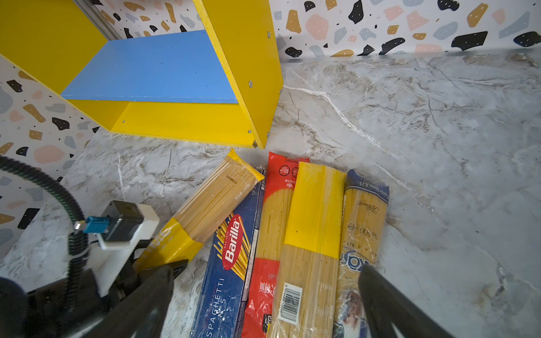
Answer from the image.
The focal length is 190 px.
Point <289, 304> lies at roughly 24.1 cm from the camera.
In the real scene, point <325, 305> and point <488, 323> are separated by 19.7 cm, point to point.
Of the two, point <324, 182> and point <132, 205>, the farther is point <324, 182>.
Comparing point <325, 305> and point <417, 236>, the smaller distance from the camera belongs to point <325, 305>.
